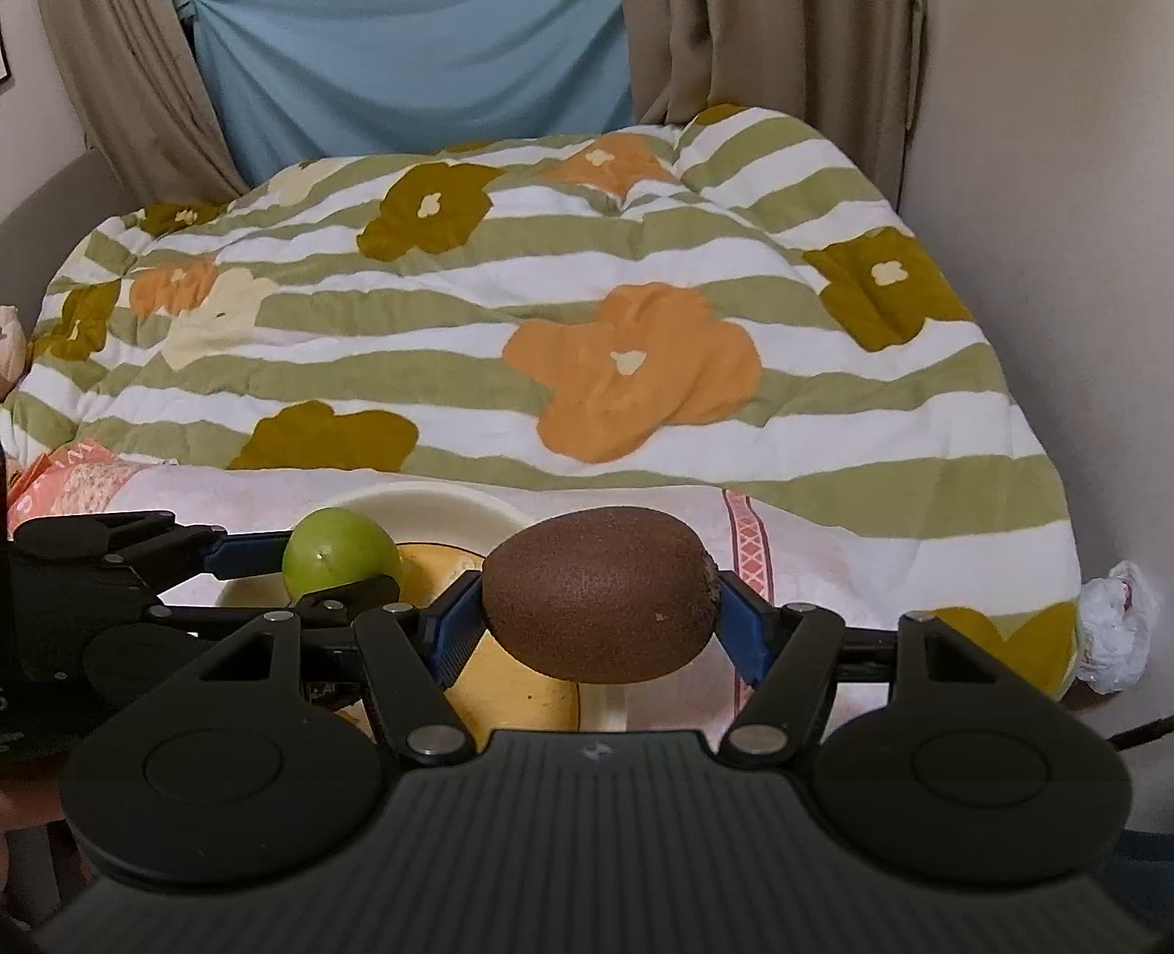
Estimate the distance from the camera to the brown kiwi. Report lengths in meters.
about 0.116 m
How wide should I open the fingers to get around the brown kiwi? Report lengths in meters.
about 0.056 m
